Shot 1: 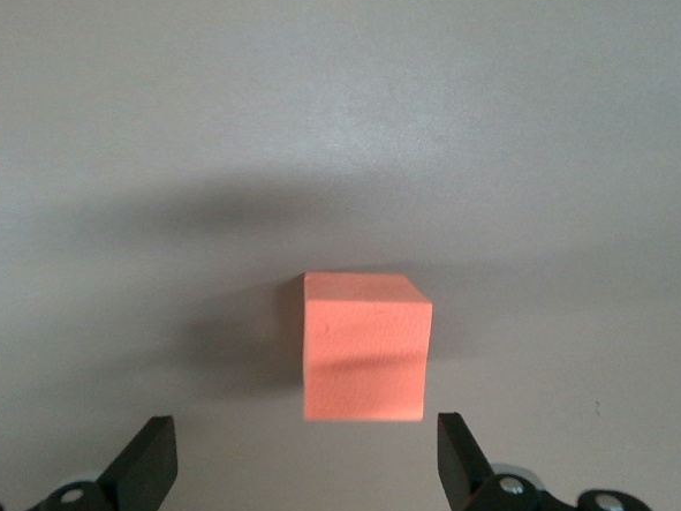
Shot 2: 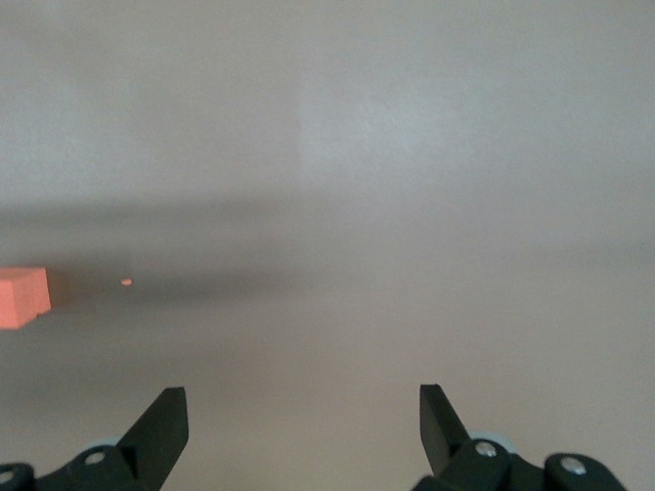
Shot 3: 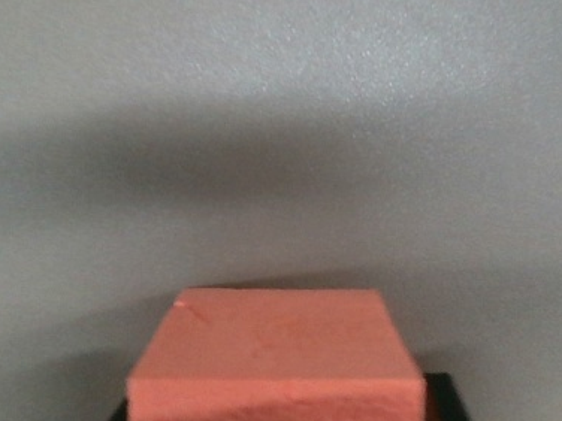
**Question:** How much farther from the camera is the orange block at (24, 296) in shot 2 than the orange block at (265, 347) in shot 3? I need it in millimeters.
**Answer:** 359 millimetres

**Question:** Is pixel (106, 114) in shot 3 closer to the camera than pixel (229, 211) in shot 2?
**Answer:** yes

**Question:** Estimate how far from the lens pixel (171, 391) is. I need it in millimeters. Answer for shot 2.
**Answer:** 156 millimetres

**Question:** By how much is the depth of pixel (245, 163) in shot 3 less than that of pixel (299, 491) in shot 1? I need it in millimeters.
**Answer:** 129 millimetres

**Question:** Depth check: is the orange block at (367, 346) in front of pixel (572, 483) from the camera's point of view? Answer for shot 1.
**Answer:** yes

